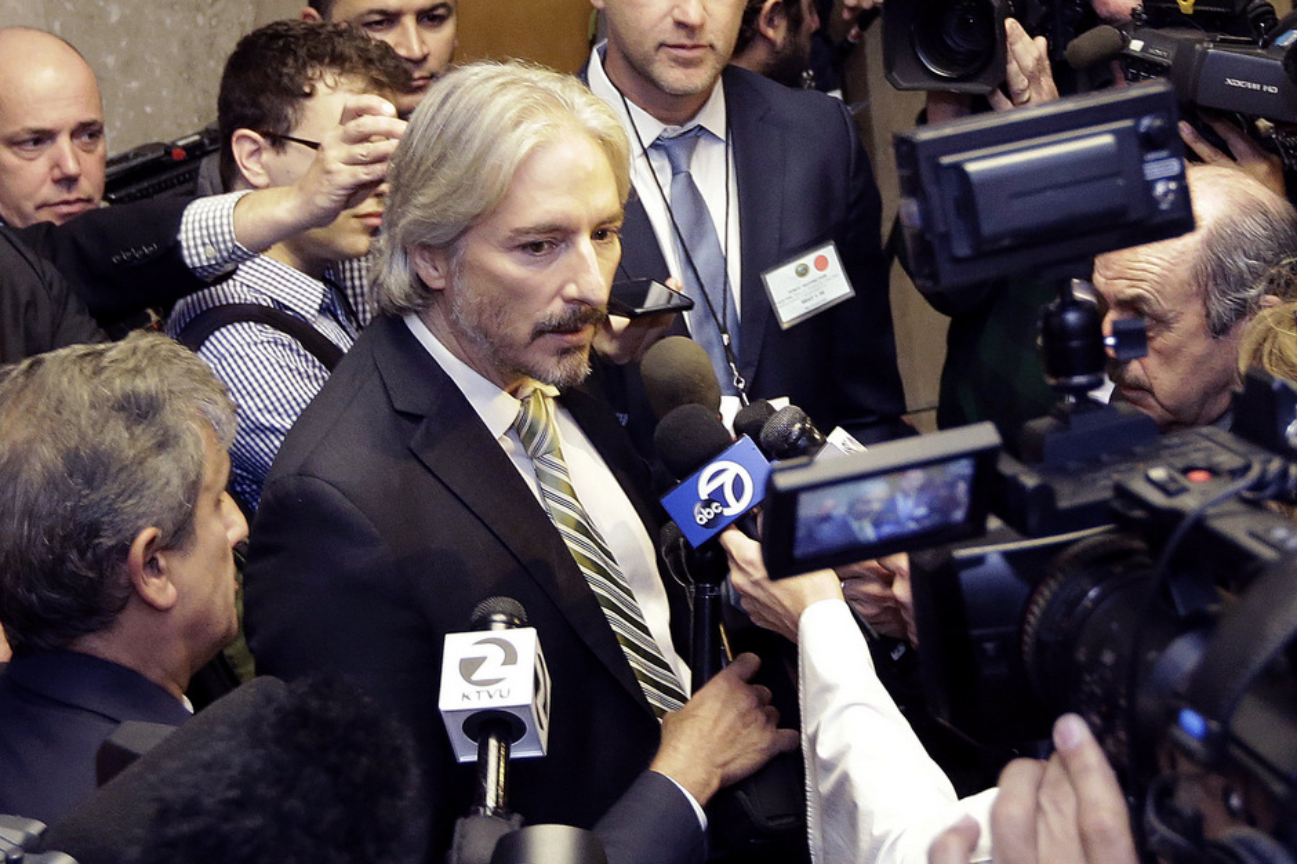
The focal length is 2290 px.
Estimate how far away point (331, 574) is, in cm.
160.2
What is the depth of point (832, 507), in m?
0.994
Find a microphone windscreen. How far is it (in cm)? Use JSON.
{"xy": [269, 819], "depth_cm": 88.4}
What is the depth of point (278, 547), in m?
1.616
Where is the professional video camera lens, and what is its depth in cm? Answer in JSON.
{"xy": [1093, 630], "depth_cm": 99.6}
